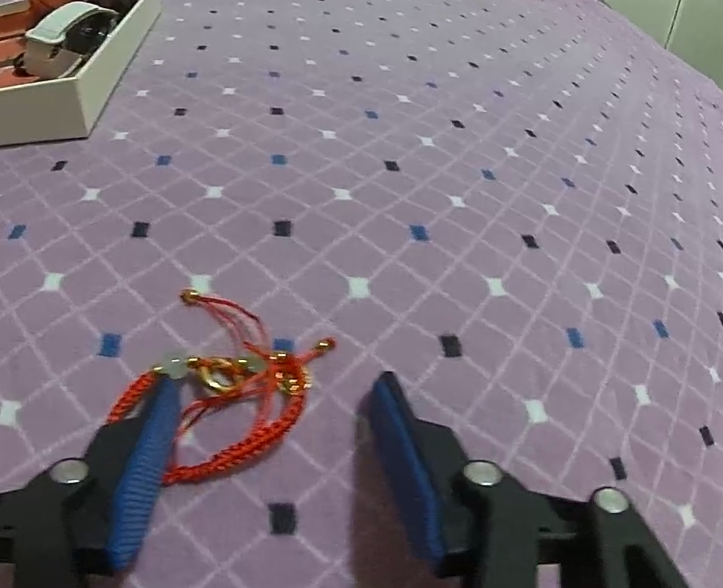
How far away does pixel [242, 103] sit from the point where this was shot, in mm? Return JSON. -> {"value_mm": 231}
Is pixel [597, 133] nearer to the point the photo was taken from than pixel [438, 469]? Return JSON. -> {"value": false}
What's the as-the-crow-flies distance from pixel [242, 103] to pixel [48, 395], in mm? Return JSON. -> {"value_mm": 186}
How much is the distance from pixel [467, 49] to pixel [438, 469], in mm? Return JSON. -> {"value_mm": 373}
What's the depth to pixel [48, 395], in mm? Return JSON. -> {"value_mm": 106}
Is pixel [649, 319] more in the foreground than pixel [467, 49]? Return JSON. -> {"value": true}
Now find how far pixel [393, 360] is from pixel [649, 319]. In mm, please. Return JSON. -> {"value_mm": 122}
